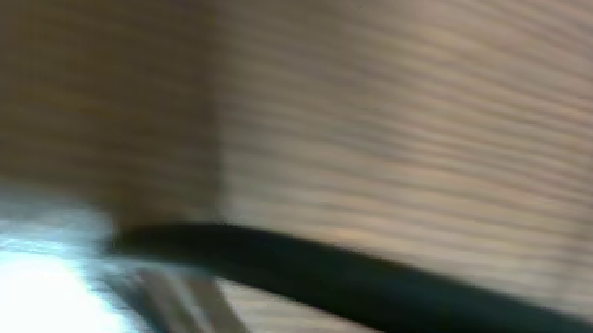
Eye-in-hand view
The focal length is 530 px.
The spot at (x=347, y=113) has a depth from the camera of 12.3 cm.
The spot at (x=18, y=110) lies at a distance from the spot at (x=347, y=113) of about 7.0 cm.
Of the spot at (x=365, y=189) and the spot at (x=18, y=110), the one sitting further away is the spot at (x=365, y=189).
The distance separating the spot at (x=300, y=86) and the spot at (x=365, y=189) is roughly 3.3 cm.
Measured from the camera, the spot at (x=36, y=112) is 9.2 cm away.
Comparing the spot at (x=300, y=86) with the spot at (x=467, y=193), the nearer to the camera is the spot at (x=300, y=86).
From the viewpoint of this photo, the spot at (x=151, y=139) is 10.4 cm away.
